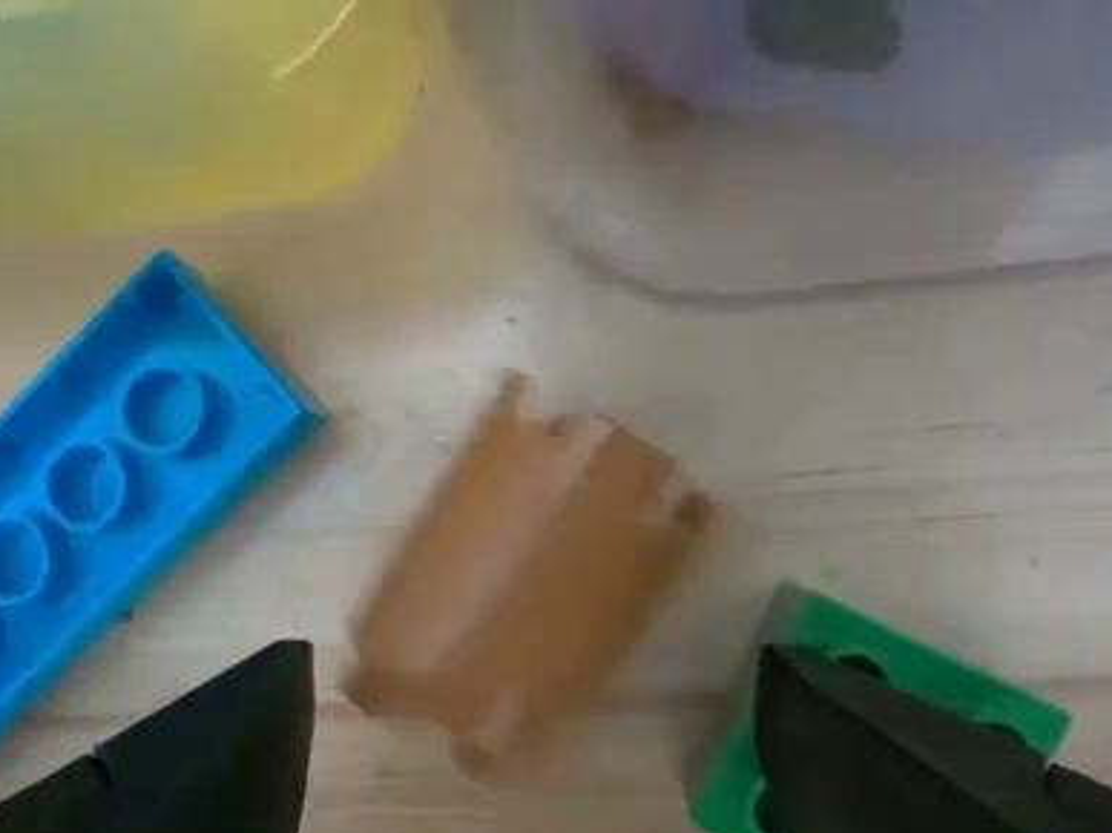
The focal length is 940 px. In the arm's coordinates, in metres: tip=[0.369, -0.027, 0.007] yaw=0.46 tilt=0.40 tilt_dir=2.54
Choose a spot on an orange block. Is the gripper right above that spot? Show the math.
Orange block: at (538, 561)
Going straight down, the gripper lands at: (541, 679)
Error right in the image ≈ 0.001 m
Error up in the image ≈ 0.014 m
Image right, in the arm's axes = (cos(yaw), sin(yaw)) = (cos(0.46), sin(0.46)) = (0.896, 0.444)
Image up, in the arm's axes = (-sin(yaw), cos(yaw)) = (-0.444, 0.896)
Move = error right × image right + error up × image up = 0.001 × (0.896, 0.444) + 0.014 × (-0.444, 0.896) = (-0.005, 0.013) m
Goal = tip + move = (0.369, -0.027) + (-0.005, 0.013) = (0.364, -0.014) m
Length of the move = √((-0.005)² + 0.013²) = 0.014 m
Lined up (within 0.02 m)? 0.014 < 0.02, so yes
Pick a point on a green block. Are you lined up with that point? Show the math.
Green block: at (935, 673)
Going straight down, the gripper lands at: (541, 679)
Error right in the image ≈ 0.042 m
Error up in the image ≈ 0.002 m
Image right, in the arm's axes = (cos(yaw), sin(yaw)) = (cos(0.46), sin(0.46)) = (0.896, 0.444)
Image up, in the arm's axes = (-sin(yaw), cos(yaw)) = (-0.444, 0.896)
Move = error right × image right + error up × image up = 0.042 × (0.896, 0.444) + 0.002 × (-0.444, 0.896) = (0.037, 0.020) m
Goal = tip + move = (0.369, -0.027) + (0.037, 0.020) = (0.406, -0.007) m
Length of the move = √(0.037² + 0.020²) = 0.042 m
Lined up (within 0.02 m)? 0.042 ≥ 0.02, so no
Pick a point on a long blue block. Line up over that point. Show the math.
Long blue block: at (24, 561)
Going straight down, the gripper lands at: (541, 679)
Error right in the image ≈ -0.073 m
Error up in the image ≈ 0.012 m
Image right, in the arm's axes = (cos(yaw), sin(yaw)) = (cos(0.46), sin(0.46)) = (0.896, 0.444)
Image up, in the arm's axes = (-sin(yaw), cos(yaw)) = (-0.444, 0.896)
Move = error right × image right + error up × image up = -0.073 × (0.896, 0.444) + 0.012 × (-0.444, 0.896) = (-0.071, -0.022) m
Goal = tip + move = (0.369, -0.027) + (-0.071, -0.022) = (0.298, -0.049) m
Length of the move = √((-0.071)² + (-0.022)²) = 0.074 m
Lined up to begin with (within 0.02 m)? 0.074 ≥ 0.02, so no
